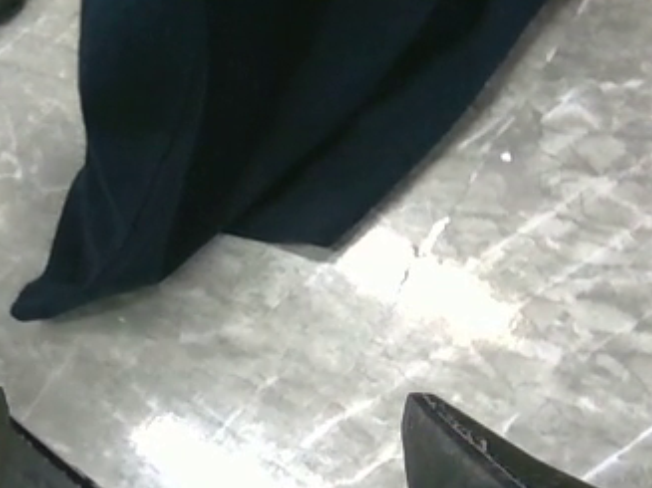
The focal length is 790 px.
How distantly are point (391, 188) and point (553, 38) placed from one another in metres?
0.11

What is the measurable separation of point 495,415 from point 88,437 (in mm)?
213

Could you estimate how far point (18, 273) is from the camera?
452mm

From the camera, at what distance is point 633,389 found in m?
0.36

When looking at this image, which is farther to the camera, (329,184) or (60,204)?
(60,204)

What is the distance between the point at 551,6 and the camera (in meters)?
0.42

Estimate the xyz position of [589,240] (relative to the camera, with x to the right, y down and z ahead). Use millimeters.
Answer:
(120, -1, 380)

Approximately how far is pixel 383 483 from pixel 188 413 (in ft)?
0.35

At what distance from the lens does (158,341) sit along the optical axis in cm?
41.7

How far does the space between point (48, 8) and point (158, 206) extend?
213mm

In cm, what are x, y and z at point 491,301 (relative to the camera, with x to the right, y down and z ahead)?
(7.7, 2.8, 38.2)

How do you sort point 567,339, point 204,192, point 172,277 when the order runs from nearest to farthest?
point 567,339
point 204,192
point 172,277

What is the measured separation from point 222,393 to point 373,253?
4.16 inches

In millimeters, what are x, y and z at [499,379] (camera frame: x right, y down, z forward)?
(79, 63, 370)

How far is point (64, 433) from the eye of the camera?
415 mm

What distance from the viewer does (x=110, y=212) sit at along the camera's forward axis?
15.14 inches

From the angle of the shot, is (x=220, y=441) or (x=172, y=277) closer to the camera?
(x=220, y=441)

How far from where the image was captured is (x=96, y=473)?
1.324 ft

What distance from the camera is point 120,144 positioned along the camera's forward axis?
0.35m

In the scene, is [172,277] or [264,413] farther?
[172,277]

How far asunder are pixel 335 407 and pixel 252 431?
4.5 cm

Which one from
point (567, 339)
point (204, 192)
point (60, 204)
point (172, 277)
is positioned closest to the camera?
point (567, 339)

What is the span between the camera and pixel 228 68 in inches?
14.08
